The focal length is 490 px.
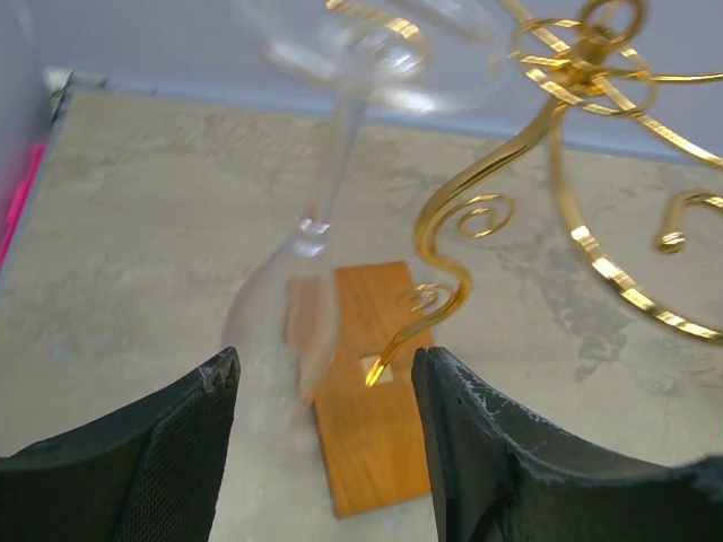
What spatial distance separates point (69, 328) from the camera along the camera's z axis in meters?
0.404

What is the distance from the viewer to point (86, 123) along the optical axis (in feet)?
1.727

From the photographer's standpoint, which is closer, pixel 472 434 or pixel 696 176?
pixel 472 434

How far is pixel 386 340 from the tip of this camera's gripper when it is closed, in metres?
0.294

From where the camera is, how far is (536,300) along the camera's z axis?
0.524m

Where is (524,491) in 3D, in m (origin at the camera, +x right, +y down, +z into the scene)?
(0.023, 0.031, 0.068)

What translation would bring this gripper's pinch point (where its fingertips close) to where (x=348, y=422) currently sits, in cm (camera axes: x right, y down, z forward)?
(-0.4, 9.6, 24.2)

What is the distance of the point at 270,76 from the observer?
1.930ft

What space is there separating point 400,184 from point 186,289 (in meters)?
0.270

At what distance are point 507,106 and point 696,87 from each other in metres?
0.259

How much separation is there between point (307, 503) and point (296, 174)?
1.114ft

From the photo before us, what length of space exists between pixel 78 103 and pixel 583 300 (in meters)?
0.607

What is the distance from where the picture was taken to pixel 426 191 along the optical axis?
0.578 meters

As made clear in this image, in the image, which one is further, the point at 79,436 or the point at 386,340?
the point at 386,340

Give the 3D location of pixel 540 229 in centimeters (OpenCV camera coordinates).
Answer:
(21.6, -5.0, 58.4)

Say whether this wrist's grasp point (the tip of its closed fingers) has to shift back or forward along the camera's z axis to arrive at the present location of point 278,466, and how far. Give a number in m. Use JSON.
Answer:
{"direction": "forward", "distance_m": 0.232}

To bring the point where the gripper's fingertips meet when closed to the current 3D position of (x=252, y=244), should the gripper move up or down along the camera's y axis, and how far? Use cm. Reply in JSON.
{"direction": "up", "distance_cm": 5.3}

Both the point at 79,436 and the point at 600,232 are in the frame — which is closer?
the point at 79,436

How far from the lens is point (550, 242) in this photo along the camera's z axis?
1.892ft

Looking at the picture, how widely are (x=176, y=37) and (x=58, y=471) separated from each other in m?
0.583

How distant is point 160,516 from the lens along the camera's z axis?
0.298ft

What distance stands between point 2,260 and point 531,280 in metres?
0.524

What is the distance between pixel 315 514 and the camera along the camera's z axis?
1.206 feet

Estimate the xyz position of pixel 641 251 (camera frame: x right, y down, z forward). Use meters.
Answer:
(0.350, -0.025, 0.602)

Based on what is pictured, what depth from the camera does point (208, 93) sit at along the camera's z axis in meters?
0.593

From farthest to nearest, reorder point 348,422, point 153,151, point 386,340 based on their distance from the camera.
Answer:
point 153,151, point 386,340, point 348,422

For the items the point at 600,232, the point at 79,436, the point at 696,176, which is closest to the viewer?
the point at 79,436
